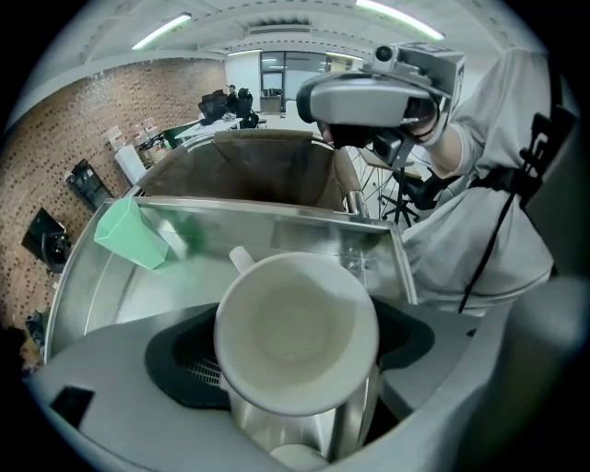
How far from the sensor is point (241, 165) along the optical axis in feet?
1.284

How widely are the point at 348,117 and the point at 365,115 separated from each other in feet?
0.044

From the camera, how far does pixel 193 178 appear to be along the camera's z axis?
35.0cm

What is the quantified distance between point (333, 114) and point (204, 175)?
454 millimetres

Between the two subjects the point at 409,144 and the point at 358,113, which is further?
the point at 409,144

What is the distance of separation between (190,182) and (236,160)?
156 mm

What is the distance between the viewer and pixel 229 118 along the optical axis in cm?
142.1

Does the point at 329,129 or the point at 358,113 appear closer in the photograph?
the point at 358,113

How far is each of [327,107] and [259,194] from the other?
0.433 metres

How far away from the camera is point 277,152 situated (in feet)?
1.203

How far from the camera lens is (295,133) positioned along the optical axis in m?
0.333

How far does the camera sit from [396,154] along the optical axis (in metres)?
0.123

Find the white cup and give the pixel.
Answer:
(295, 335)

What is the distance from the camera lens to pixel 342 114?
7.1cm

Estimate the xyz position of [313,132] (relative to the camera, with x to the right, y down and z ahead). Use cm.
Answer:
(5.1, -28.5, 33.7)

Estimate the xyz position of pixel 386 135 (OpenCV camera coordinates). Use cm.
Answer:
(9.7, -10.4, 11.4)

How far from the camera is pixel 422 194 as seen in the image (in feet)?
3.636
